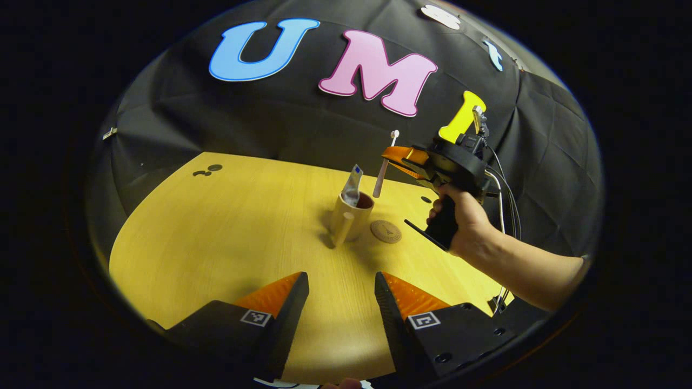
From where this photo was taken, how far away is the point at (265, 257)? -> 277 mm
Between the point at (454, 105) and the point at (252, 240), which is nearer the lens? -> The point at (252, 240)
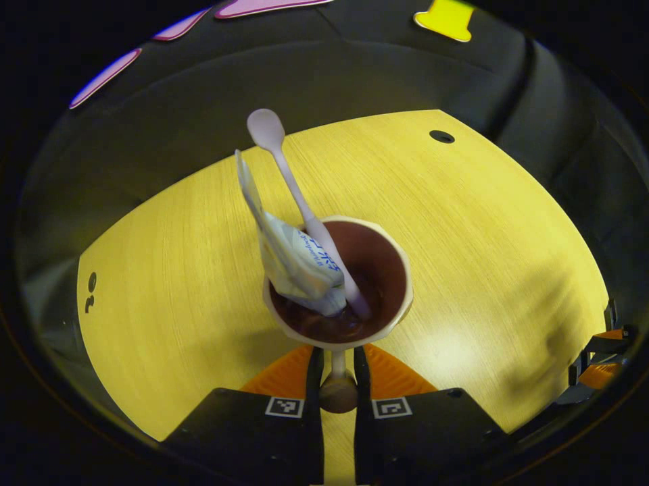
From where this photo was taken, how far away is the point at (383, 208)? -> 281 mm
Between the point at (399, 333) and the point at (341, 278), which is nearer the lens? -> The point at (341, 278)
